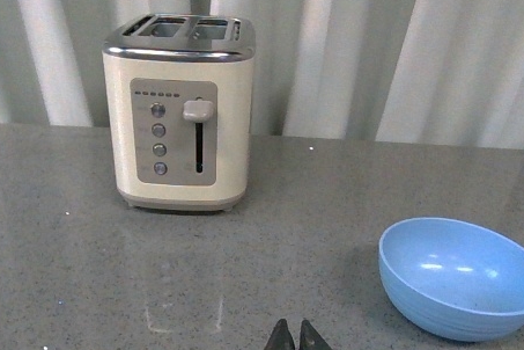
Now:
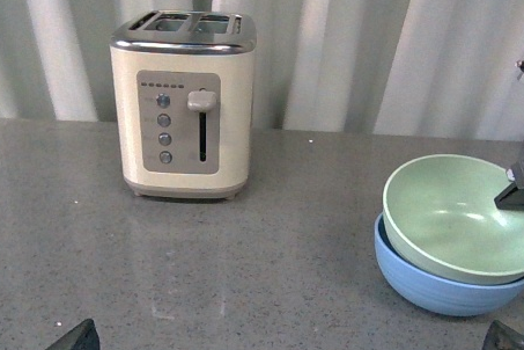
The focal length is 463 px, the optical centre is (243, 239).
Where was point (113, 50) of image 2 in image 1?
[106, 57]
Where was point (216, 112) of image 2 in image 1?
[214, 122]
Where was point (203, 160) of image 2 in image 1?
[199, 171]
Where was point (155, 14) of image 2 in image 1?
[151, 18]
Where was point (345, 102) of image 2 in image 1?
[346, 108]
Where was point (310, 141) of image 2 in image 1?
[311, 149]
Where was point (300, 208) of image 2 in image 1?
[300, 220]
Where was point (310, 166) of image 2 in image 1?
[311, 175]
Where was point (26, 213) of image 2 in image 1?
[14, 226]
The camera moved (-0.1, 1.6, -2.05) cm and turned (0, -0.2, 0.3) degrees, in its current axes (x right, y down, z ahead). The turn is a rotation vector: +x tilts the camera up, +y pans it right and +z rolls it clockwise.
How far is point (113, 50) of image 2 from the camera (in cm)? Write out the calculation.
In image 1: (106, 57)
Lens distortion: small
Without the rotation = (106, 57) rotated by (0, 0.2, -0.3) degrees = (107, 58)
Disparity in y = 58 − 50 = 8 px, too small to triangulate
Depth ≈ 45.3 cm
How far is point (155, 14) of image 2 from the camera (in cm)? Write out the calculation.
In image 1: (151, 18)
Lens distortion: small
Without the rotation = (151, 18) rotated by (0, 0.2, -0.3) degrees = (152, 19)
Disparity in y = 19 − 14 = 5 px, too small to triangulate
Depth ≈ 59.6 cm
